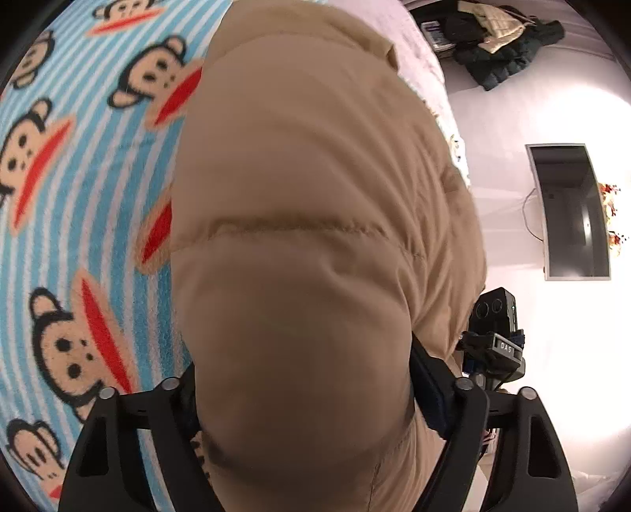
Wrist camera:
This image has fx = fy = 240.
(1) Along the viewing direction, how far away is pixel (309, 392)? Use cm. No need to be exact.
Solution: 6 centimeters
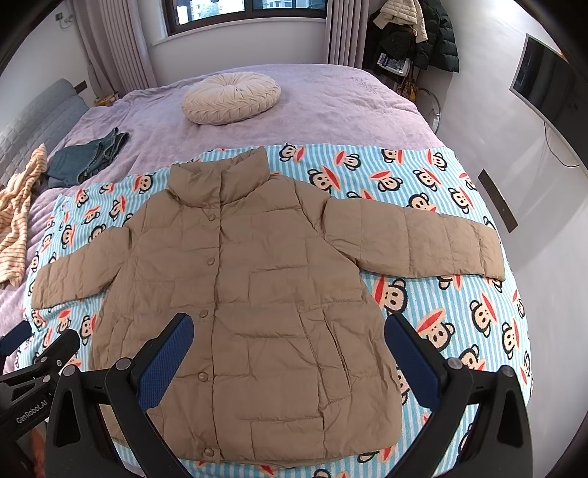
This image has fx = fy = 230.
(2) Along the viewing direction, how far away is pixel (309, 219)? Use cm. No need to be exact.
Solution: 43 centimeters
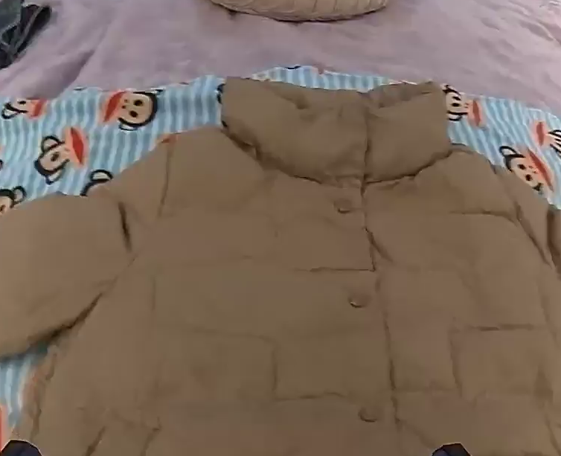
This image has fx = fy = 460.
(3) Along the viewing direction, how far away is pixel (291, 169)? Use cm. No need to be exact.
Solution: 45 centimeters
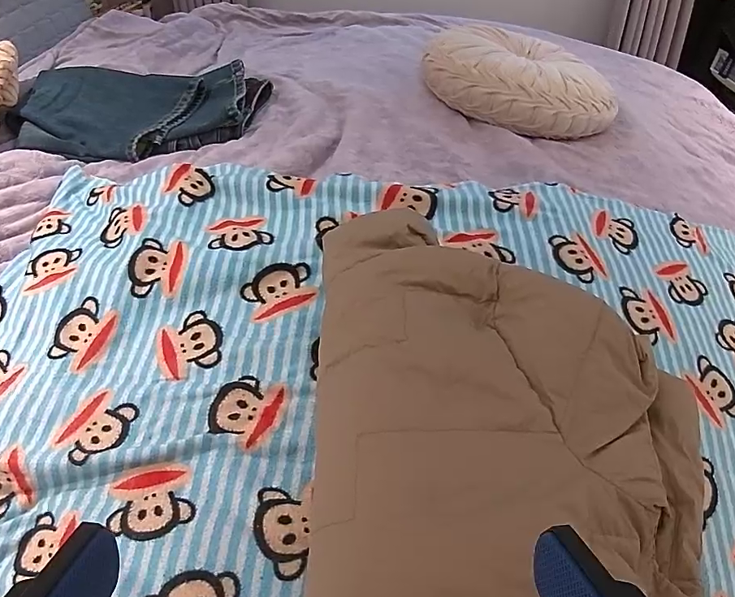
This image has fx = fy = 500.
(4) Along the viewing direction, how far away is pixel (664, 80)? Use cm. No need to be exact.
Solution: 118 centimeters
